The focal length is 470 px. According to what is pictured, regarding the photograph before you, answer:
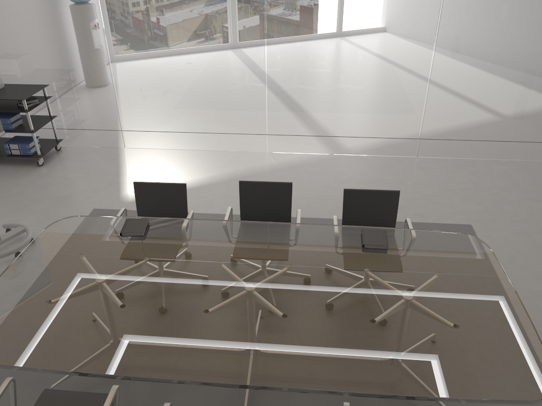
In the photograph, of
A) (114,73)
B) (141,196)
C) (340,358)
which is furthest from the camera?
(114,73)

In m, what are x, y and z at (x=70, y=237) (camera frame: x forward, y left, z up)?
(3.18, 1.36, -0.23)

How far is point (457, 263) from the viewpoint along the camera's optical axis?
2903 millimetres

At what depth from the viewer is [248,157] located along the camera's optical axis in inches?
233

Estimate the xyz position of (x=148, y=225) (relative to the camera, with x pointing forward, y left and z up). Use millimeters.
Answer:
(3294, 860, -158)

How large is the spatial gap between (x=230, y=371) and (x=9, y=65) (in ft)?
17.3

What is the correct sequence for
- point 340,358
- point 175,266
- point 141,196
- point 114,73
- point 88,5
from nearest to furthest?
point 340,358, point 175,266, point 141,196, point 88,5, point 114,73

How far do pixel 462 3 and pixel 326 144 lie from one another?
2114mm

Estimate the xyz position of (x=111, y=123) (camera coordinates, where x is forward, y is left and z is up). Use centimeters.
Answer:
(602, 204, 102)

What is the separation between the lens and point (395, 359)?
228cm

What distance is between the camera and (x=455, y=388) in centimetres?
213

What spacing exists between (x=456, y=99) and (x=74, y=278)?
457 centimetres

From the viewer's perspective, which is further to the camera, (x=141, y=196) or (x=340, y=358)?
(x=141, y=196)

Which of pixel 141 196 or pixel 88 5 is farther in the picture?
pixel 88 5

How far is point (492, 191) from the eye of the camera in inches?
202

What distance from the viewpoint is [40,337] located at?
2414mm

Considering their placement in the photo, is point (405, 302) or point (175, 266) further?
point (175, 266)

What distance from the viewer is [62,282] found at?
2.78 metres

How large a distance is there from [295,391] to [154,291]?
3.36 feet

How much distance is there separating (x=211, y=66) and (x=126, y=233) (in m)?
2.98

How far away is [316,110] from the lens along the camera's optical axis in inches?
224

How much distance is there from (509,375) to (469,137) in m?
4.05

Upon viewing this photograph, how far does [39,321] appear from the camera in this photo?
8.23 ft
